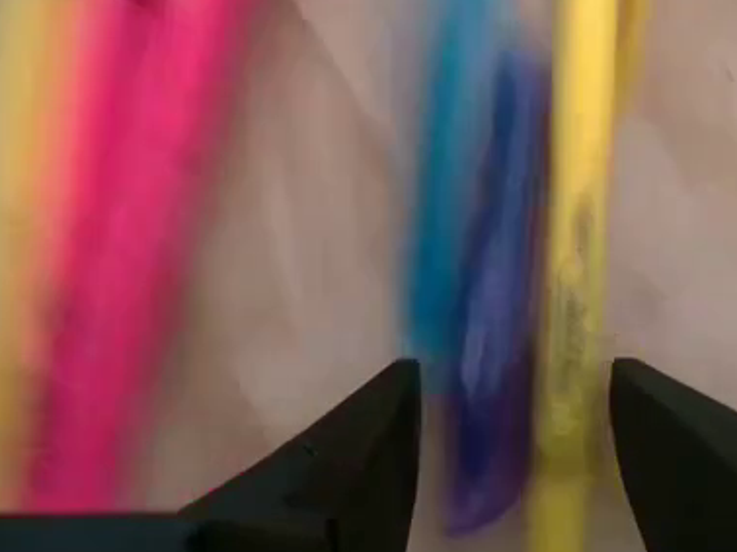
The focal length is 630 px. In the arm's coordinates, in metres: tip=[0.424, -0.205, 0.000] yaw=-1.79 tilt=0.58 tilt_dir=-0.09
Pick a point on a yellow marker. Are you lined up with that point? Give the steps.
Yellow marker: pixel (576, 260)
Spot straight below the gripper: (521, 392)
Error right in the picture ≈ 0.010 m
Error up in the picture ≈ 0.022 m
Picture right, in the arm's axes = (cos(yaw), sin(yaw)) = (cos(-1.79), sin(-1.79)) = (-0.217, -0.976)
Picture up, in the arm's axes = (-sin(yaw), cos(yaw)) = (0.976, -0.217)
Move = error right × picture right + error up × picture up = 0.010 × (-0.217, -0.976) + 0.022 × (0.976, -0.217) = (0.019, -0.015) m
Target = tip + move = (0.424, -0.205) + (0.019, -0.015) = (0.443, -0.220) m
Distance to move = √(0.019² + (-0.015)²) = 0.024 m
Lined up (within 0.02 m)? 0.024 ≥ 0.02, so no
